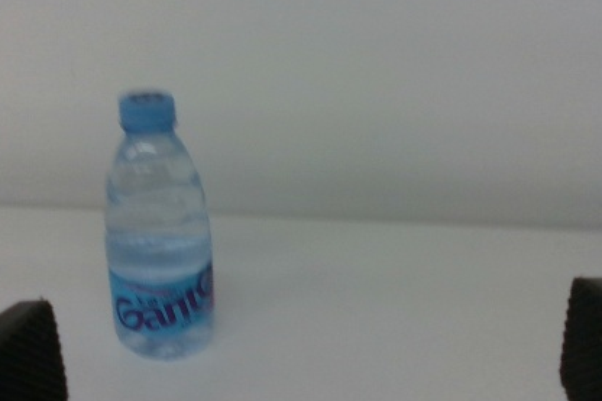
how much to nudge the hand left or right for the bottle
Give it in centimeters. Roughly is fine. left by 8 cm
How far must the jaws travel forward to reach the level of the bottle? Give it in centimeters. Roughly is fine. 25 cm
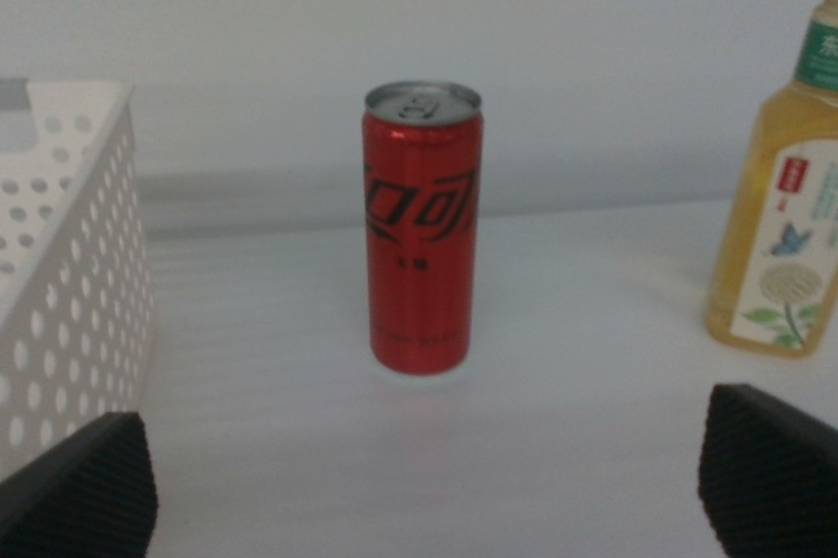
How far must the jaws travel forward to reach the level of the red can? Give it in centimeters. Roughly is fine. 21 cm
